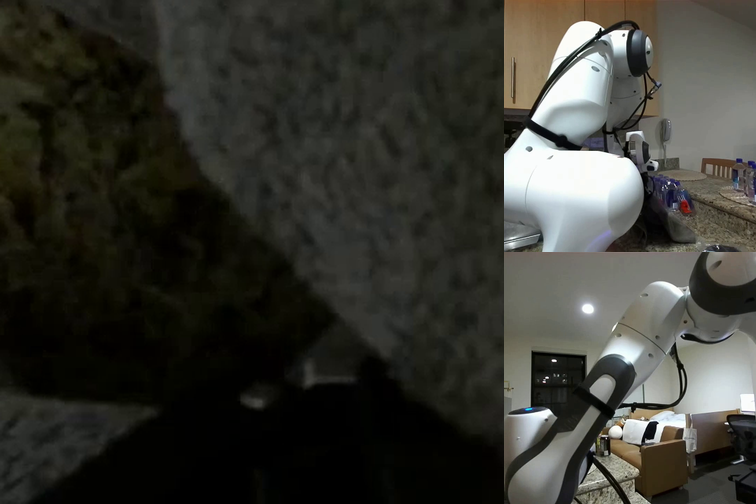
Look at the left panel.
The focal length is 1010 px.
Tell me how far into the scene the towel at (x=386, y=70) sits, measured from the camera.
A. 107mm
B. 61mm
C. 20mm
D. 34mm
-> A
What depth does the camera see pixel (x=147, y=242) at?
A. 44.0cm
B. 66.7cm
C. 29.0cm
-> C
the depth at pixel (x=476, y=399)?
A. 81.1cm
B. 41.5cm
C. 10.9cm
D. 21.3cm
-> C
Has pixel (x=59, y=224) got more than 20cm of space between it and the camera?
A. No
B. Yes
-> B
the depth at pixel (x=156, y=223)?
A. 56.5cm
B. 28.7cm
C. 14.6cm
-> B
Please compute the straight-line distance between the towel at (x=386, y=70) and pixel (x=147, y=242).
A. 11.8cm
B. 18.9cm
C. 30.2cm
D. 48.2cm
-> B
